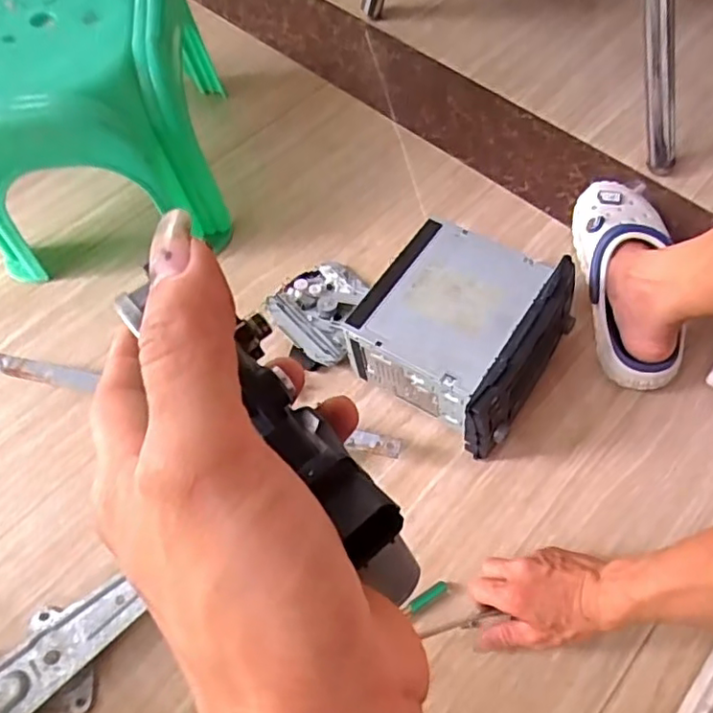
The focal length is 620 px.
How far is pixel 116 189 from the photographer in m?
0.856

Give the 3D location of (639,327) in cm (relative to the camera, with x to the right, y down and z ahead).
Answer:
(30.6, -3.1, 63.6)

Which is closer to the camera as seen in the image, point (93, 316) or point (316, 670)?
point (316, 670)

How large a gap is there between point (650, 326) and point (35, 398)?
0.670 meters

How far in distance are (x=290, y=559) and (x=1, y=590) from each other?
2.114 ft

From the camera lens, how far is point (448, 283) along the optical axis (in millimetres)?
656

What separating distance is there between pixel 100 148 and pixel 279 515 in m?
0.630

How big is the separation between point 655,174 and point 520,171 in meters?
0.184

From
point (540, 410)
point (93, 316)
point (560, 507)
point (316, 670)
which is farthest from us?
point (93, 316)

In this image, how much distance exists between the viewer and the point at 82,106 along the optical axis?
650mm

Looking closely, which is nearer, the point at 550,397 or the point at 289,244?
the point at 550,397

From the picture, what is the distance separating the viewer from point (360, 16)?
978 mm

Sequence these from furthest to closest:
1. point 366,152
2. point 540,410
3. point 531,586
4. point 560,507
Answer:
point 366,152, point 540,410, point 560,507, point 531,586

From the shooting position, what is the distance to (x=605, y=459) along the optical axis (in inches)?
25.83

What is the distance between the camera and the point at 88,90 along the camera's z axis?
0.648 metres

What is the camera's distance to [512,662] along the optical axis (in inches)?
22.44

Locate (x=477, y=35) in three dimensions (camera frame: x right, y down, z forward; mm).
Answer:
(196, -507, 980)

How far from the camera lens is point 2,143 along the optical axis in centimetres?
66.1

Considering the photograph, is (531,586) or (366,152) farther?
(366,152)

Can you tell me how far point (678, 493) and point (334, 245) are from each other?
0.508 m

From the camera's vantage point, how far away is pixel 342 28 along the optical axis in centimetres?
97.4

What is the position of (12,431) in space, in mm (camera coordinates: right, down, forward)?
(-364, 82, 729)

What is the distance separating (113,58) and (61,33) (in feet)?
0.245
